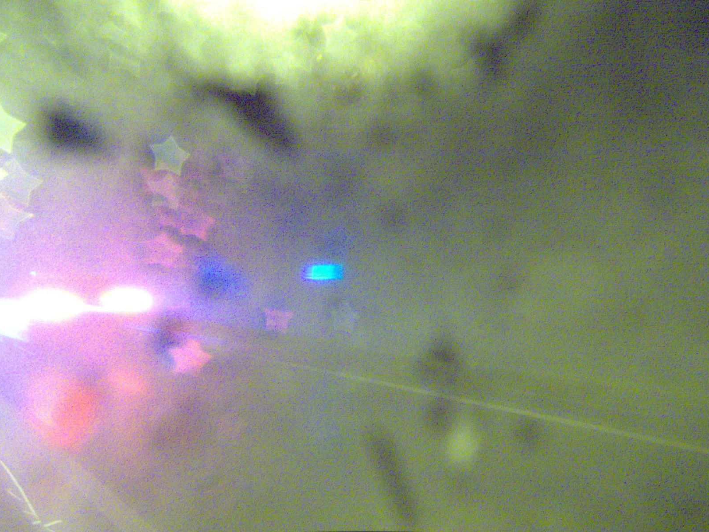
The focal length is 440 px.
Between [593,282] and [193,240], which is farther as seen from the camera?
[193,240]

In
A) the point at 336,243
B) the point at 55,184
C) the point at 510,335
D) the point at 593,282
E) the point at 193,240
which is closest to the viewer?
the point at 593,282

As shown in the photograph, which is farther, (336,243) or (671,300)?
(336,243)

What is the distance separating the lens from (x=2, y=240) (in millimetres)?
28908

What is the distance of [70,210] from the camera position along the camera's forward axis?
18945 mm

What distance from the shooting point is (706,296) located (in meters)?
4.80

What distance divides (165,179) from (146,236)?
2.65m

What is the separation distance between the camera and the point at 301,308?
9.34 meters

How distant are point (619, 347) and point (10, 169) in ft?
60.0

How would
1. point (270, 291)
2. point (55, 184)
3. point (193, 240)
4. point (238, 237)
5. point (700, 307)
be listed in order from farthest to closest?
point (55, 184), point (193, 240), point (238, 237), point (270, 291), point (700, 307)

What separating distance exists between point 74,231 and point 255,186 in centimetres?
1357

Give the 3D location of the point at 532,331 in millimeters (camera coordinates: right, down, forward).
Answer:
(2441, 877, 5989)

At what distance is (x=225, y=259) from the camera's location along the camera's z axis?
1154 centimetres

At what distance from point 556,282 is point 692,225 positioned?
1.62 meters

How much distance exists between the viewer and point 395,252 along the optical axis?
787cm

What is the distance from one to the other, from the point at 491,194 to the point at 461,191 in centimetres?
51

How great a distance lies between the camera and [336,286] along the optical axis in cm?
873

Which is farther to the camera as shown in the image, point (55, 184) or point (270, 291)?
point (55, 184)

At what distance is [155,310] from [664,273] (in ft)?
24.4

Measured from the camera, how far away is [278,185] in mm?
9835

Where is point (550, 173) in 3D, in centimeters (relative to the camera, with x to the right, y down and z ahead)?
(266, -122, 592)

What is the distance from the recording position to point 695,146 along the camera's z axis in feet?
16.0

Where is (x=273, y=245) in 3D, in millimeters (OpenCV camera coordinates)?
(-1852, -447, 10160)
